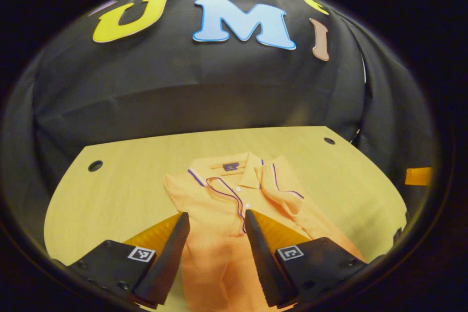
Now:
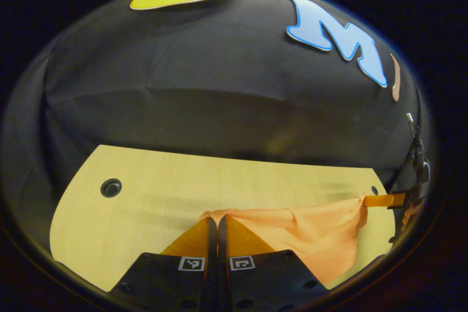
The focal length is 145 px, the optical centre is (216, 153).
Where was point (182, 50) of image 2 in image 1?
[130, 69]
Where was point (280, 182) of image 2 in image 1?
[216, 141]
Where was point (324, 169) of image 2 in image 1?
[264, 129]
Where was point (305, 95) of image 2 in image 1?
[216, 75]
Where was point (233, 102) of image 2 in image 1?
[166, 94]
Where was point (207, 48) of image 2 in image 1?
[144, 64]
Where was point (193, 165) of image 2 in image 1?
[150, 143]
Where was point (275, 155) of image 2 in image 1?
[212, 126]
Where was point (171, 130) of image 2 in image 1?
[132, 122]
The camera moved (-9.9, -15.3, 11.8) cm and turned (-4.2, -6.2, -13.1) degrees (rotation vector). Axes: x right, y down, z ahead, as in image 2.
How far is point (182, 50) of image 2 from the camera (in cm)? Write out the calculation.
Same point in image 1: (130, 69)
Lens distortion: too large to triangulate
Depth: about 22.6 cm
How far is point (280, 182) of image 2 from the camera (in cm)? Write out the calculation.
Same point in image 1: (216, 141)
Lens distortion: too large to triangulate
Depth: about 33.7 cm
